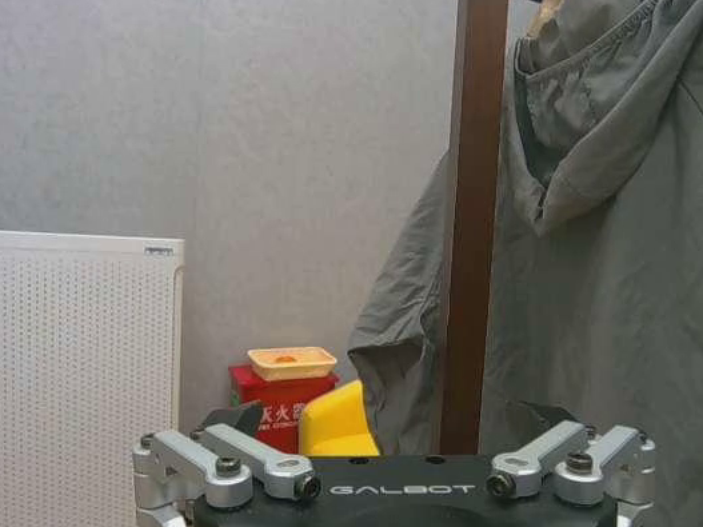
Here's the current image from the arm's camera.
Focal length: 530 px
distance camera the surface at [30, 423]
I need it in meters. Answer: 1.14 m
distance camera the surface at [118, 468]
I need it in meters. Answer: 1.24 m
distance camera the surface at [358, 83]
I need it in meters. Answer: 1.94 m
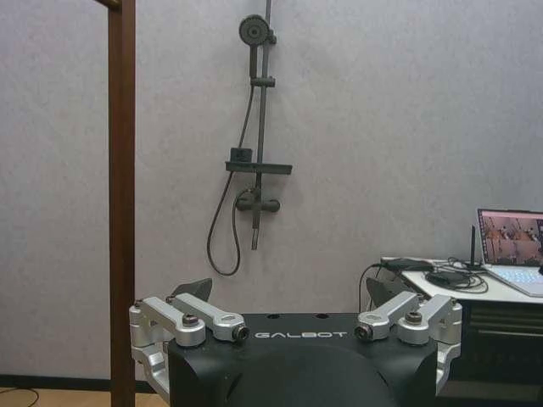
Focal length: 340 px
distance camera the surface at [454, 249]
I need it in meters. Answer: 1.57 m
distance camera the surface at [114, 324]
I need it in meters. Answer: 0.74 m
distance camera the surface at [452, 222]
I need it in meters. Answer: 1.56 m
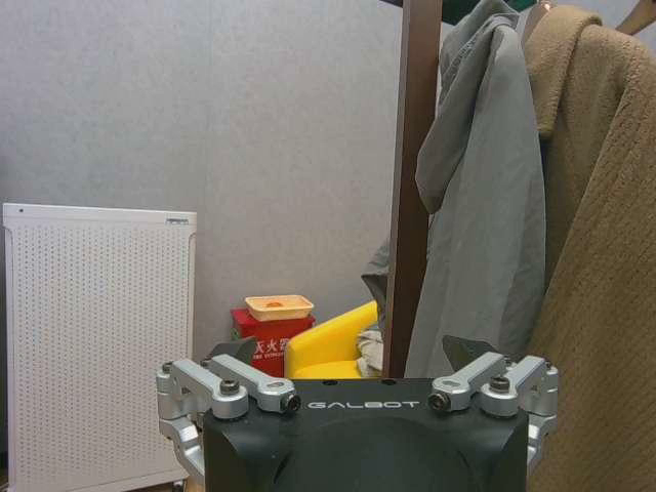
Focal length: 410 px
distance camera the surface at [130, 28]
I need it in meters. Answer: 1.54 m
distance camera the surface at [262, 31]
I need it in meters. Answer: 1.75 m
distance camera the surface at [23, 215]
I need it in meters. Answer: 1.07 m
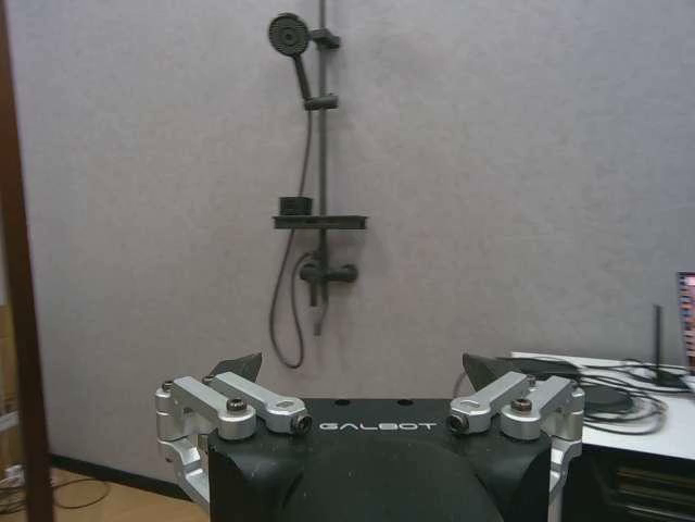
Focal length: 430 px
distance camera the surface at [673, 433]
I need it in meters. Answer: 0.74 m
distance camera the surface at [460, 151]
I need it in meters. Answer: 1.26 m
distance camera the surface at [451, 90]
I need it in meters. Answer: 1.25 m
